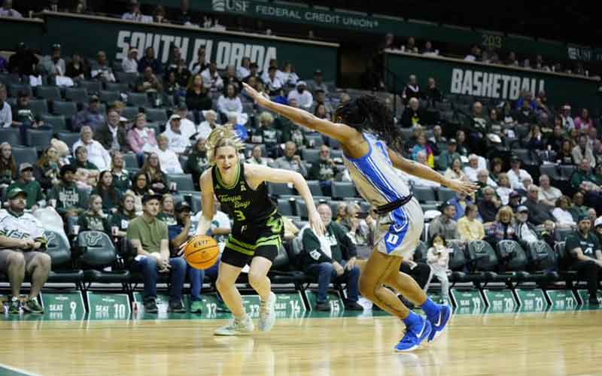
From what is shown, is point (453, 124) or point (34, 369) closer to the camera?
point (34, 369)

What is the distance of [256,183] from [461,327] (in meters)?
3.18

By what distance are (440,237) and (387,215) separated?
677cm

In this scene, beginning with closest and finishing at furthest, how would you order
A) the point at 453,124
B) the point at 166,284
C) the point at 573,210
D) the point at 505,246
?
the point at 166,284 < the point at 505,246 < the point at 573,210 < the point at 453,124

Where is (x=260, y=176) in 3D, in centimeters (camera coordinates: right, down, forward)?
(-34, -10, 737)

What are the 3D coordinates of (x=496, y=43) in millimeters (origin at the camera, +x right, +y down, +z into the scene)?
(6046, -4461, 27094)

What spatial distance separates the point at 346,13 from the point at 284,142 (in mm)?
9258

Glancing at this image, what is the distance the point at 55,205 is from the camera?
11.8 meters

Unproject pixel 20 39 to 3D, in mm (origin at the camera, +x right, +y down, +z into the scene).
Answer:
(-5886, -3121, 18375)

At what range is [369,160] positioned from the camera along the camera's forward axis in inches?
257

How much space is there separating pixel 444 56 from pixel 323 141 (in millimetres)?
9180

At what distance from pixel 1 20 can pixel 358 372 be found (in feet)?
49.7

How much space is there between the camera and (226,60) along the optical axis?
21.2 meters

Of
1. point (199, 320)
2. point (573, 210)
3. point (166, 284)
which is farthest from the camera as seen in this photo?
point (573, 210)

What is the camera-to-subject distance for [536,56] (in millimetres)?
27484

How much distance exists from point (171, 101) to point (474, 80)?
1142 cm

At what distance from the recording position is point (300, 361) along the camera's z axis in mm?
5941

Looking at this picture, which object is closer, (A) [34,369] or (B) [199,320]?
(A) [34,369]

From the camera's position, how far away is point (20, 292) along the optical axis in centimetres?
1073

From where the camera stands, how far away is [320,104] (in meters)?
17.7

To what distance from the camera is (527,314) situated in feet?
38.5

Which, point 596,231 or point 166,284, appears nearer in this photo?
point 166,284

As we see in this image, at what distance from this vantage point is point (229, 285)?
7625 millimetres
